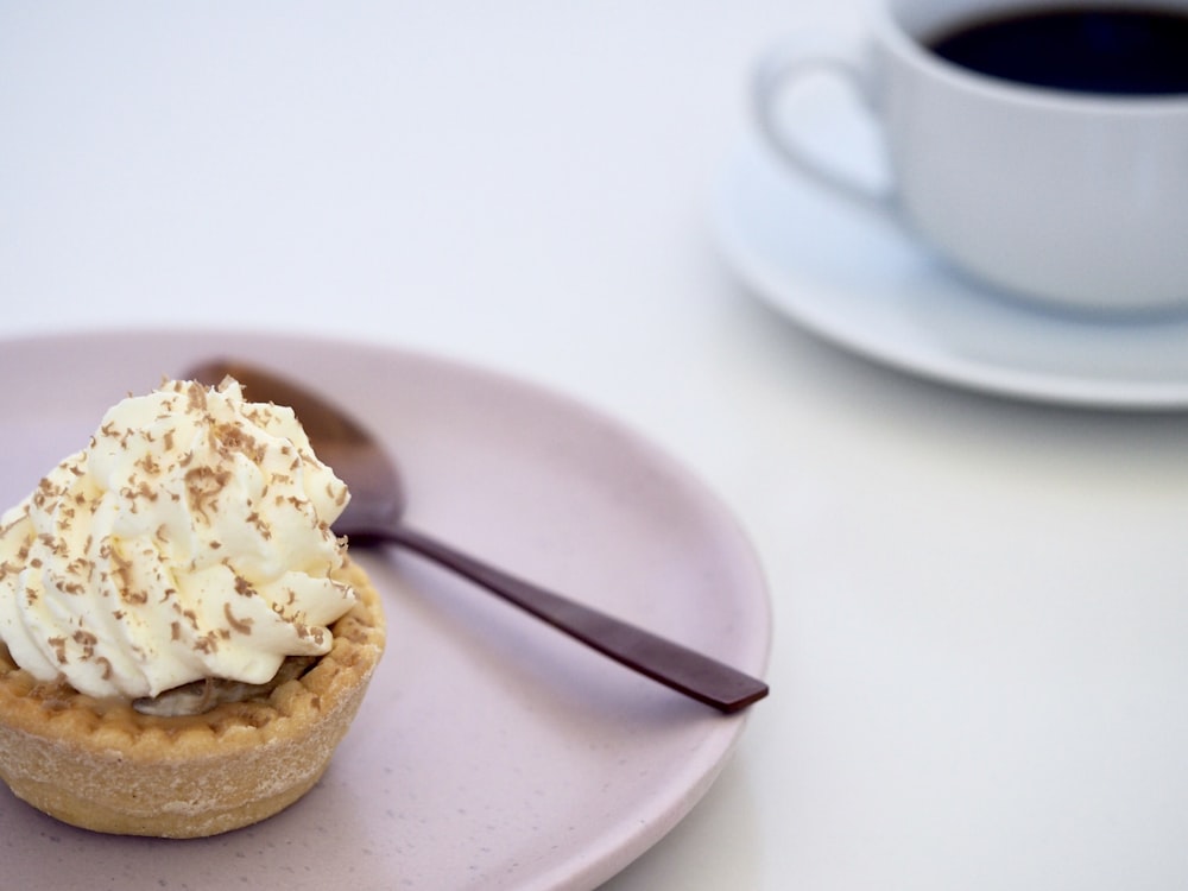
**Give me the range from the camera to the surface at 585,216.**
58.3 cm

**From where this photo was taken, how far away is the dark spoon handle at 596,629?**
40.6 cm

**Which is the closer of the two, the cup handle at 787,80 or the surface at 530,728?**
the surface at 530,728

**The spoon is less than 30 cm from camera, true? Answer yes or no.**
no

